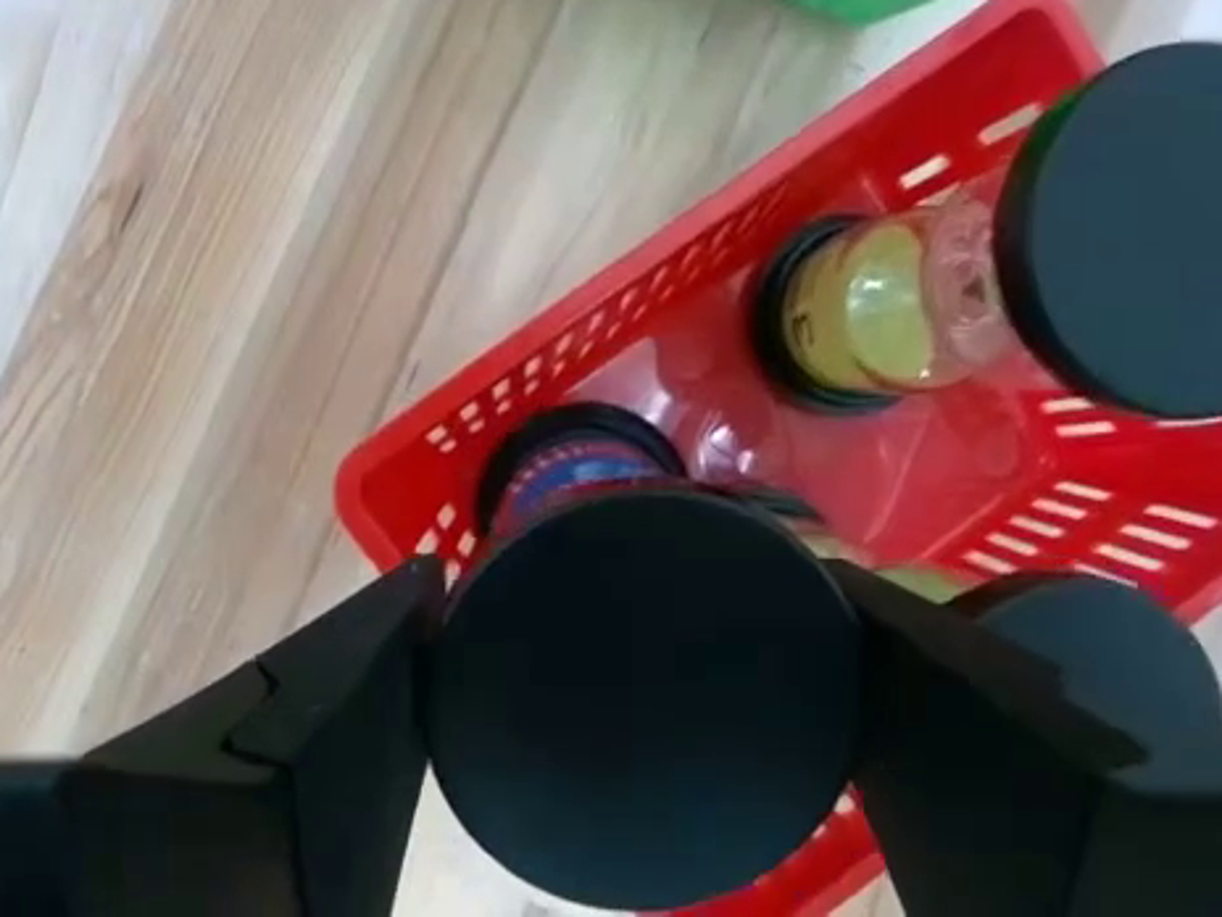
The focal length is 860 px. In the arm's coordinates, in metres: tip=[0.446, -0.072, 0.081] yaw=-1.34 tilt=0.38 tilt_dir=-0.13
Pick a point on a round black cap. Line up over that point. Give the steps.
Round black cap: at (651, 736)
Where the gripper would land: (631, 593)
Error right in the image ≈ -0.003 m
Error up in the image ≈ -0.010 m
Image right, in the arm's axes = (cos(yaw), sin(yaw)) = (cos(-1.34), sin(-1.34)) = (0.229, -0.973)
Image up, in the arm's axes = (-sin(yaw), cos(yaw)) = (0.973, 0.229)
Move = error right * image right + error up * image up = -0.003 * (0.229, -0.973) + (-0.010) * (0.973, 0.229) = (-0.010, 0.001) m
Goal = tip + move = (0.446, -0.072) + (-0.010, 0.001) = (0.436, -0.071) m
Length of the move = sqrt((-0.010)^2 + 0.001^2) = 0.010 m
Lined up before moving (within 0.02 m)? 0.010 < 0.02, so yes
